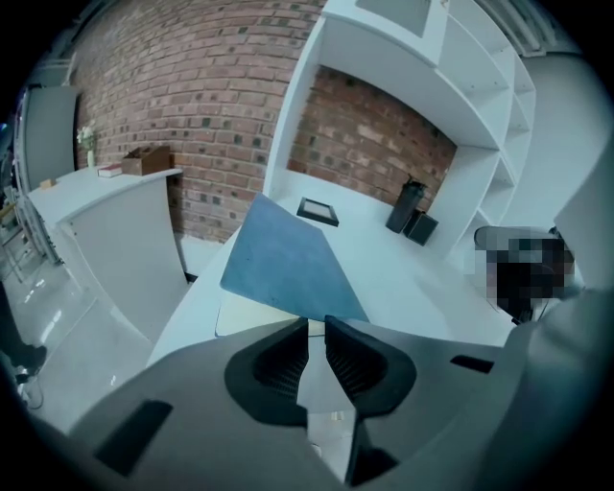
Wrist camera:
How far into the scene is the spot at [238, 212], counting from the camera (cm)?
The spot at [238, 212] sits about 67.0 cm away.

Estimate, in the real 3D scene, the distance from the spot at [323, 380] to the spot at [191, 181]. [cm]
Roughly 87.7 cm in a straight line.

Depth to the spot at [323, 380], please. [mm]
98 mm from the camera.

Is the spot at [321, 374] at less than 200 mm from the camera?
yes

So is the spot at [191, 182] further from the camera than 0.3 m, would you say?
yes

